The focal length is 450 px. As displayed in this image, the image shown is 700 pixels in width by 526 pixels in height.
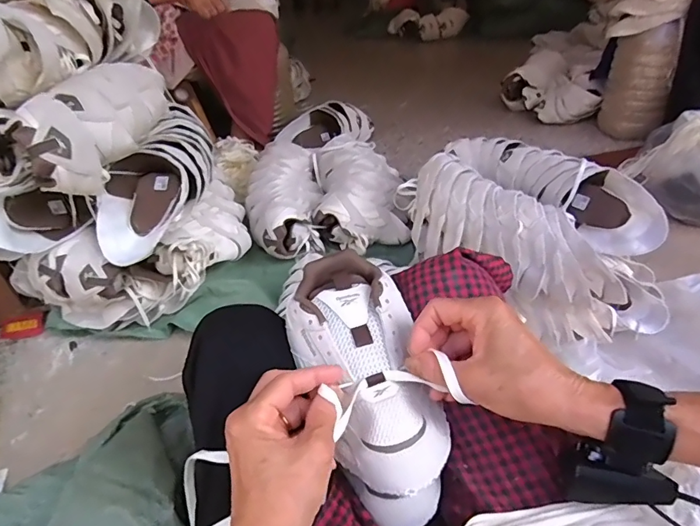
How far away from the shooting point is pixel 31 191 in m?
0.74

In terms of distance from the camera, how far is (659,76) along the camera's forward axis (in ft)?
4.09

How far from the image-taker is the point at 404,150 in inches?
57.48

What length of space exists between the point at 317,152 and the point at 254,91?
324 millimetres

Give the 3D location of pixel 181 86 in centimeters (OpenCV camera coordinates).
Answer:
(-47.1, -49.4, 125.4)

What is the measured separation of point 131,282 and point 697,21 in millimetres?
1530

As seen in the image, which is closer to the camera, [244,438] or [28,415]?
[244,438]

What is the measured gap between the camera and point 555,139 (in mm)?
1427

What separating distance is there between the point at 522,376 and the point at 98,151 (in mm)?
695

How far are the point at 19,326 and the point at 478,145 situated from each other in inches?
43.05

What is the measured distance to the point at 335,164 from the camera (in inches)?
45.83

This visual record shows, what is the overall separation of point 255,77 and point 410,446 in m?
1.23

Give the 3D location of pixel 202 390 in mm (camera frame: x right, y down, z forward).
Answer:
(-129, 111, 391)

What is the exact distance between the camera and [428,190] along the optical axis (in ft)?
2.94

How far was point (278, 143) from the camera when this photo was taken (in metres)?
1.18

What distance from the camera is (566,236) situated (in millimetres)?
764

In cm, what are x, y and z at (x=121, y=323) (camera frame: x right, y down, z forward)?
(-47.2, 12.4, 92.3)

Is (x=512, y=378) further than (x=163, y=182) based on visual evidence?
No

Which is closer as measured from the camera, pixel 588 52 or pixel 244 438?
pixel 244 438

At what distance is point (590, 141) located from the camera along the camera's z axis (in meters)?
1.35

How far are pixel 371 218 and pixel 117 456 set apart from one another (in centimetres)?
65.3

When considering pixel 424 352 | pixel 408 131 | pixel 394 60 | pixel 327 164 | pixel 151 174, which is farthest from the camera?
pixel 394 60

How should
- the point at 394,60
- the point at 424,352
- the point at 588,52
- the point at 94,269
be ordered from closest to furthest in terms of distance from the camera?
the point at 424,352 → the point at 94,269 → the point at 588,52 → the point at 394,60
